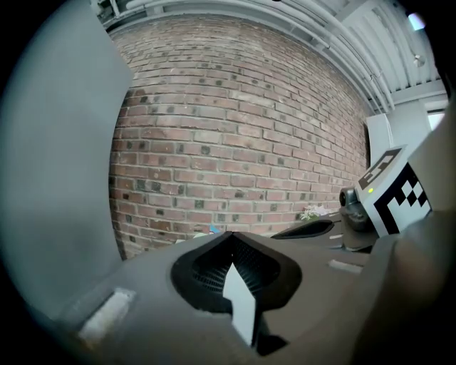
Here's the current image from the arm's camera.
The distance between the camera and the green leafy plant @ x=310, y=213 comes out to nineteen inches.
